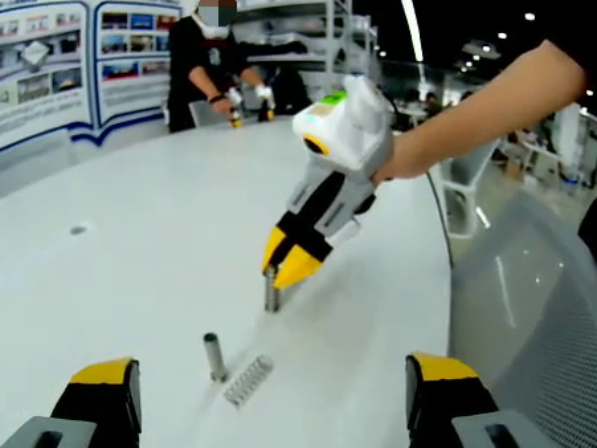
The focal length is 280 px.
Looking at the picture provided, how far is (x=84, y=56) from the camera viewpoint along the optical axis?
4.543 ft

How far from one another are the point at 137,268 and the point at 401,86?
583.9cm

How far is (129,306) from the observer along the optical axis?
0.27m

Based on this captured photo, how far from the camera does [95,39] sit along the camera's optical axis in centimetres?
140.6

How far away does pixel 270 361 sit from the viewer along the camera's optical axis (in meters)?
0.24

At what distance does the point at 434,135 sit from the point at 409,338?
21.4cm

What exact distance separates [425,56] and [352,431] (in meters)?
6.23

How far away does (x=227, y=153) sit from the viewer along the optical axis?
89.0 centimetres

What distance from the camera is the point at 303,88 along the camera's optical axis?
88.62 inches

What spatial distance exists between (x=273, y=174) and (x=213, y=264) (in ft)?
1.30

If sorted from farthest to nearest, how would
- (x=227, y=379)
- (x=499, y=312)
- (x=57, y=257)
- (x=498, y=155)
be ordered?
(x=498, y=155) > (x=57, y=257) > (x=499, y=312) > (x=227, y=379)

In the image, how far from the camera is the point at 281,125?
4.768 feet

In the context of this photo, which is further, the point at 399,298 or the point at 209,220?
the point at 209,220

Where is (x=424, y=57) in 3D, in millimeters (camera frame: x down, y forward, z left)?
(-3347, 4591, -2646)

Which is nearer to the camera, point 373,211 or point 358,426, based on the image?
point 358,426

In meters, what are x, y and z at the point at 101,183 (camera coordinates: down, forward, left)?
(-0.114, 0.621, 0.530)

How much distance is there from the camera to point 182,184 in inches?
24.39

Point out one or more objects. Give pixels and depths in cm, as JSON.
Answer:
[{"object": "pin", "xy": [215, 357], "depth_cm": 19.4}, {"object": "person", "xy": [211, 56], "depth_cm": 138.2}]
